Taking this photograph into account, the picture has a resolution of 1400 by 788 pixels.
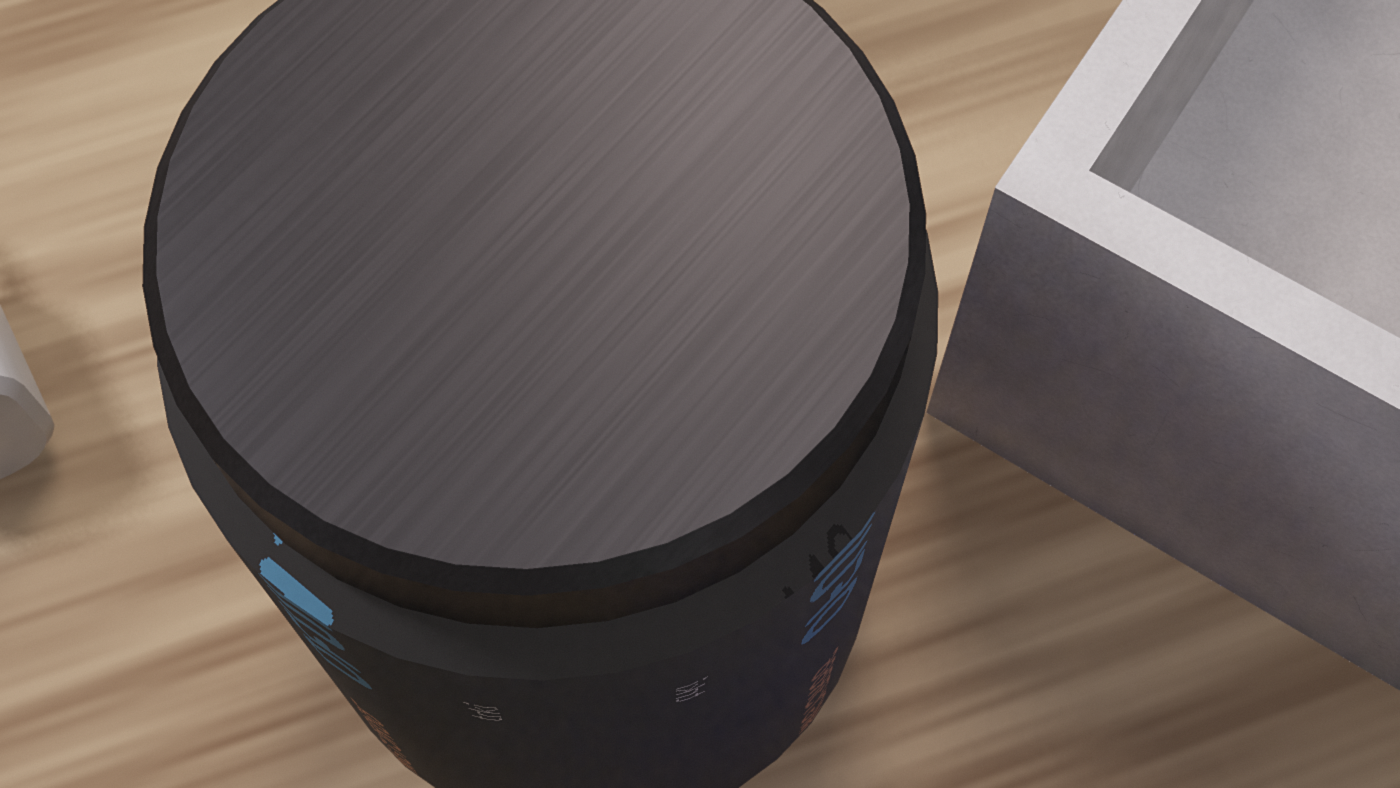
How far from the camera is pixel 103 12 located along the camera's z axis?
33.0 centimetres

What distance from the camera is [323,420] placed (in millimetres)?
171

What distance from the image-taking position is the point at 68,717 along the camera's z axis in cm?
27.6

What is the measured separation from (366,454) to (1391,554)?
0.497 feet

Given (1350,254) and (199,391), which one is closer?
(199,391)

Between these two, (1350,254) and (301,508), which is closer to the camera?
(301,508)

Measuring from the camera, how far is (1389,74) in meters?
0.322

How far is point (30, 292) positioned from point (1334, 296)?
228 millimetres

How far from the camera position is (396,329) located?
175 millimetres

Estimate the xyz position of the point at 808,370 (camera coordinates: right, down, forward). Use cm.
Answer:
(1.1, -0.2, 17.3)

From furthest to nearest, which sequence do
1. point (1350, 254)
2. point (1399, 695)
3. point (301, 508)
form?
point (1350, 254)
point (1399, 695)
point (301, 508)

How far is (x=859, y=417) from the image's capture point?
172 mm

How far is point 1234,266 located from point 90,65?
0.701 ft

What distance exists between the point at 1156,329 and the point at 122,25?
205mm

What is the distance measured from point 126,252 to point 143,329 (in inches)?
0.63

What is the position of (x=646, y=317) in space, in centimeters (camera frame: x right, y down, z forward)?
(-0.5, -0.8, 17.5)

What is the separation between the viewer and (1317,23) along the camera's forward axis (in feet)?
1.070

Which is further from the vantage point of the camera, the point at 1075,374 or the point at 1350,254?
the point at 1350,254

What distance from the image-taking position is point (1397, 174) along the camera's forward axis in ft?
1.027

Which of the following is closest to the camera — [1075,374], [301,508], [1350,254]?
[301,508]

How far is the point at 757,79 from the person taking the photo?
187 mm

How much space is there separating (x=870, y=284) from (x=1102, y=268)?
0.064 metres

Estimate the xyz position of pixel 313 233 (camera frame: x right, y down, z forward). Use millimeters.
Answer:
(-40, -16, 179)
